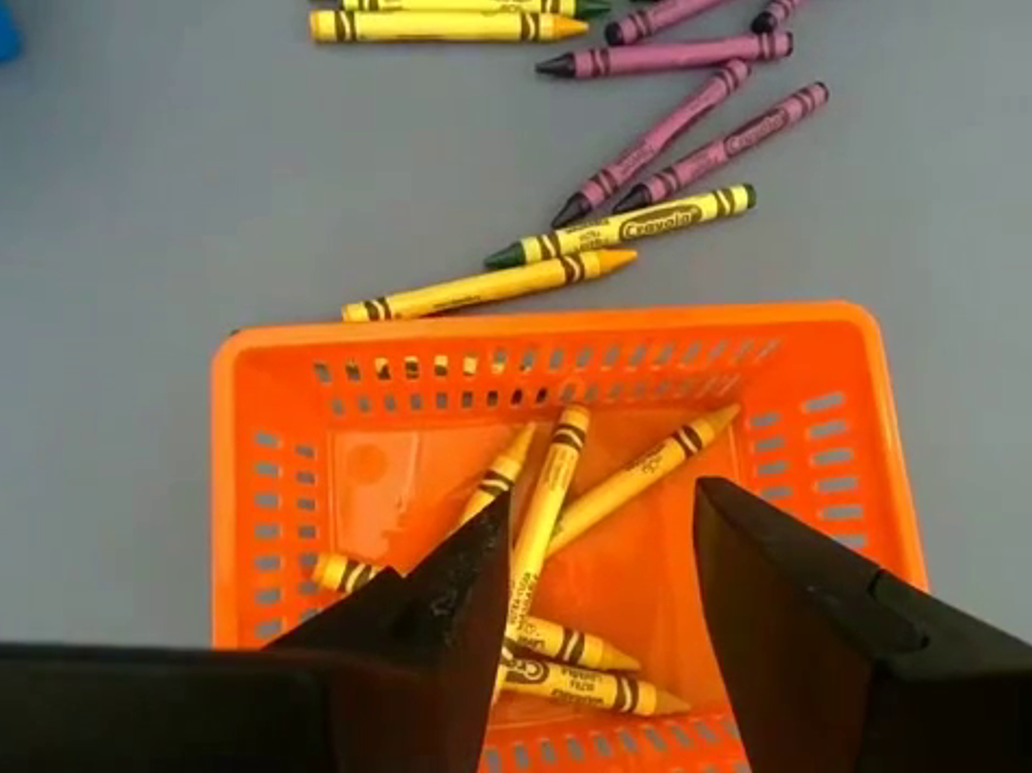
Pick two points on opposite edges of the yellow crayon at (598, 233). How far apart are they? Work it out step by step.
Physical span ≈ 9.2 cm
Edges: (484, 262), (754, 194)
Apparent span = √((754 − 484)² + (262 − 194)²) = 278 px
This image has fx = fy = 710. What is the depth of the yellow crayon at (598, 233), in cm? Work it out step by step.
Distance = focal length × physical span / apparent span = 710 × 9.2 / 278 = 23.5 cm
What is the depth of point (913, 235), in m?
0.242
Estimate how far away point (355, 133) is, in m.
0.224
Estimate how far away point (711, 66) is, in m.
0.245
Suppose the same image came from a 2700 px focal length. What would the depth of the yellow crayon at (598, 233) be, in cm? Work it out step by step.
Distance = focal length × physical span / apparent span = 2700 × 9.2 / 278 = 89.4 cm
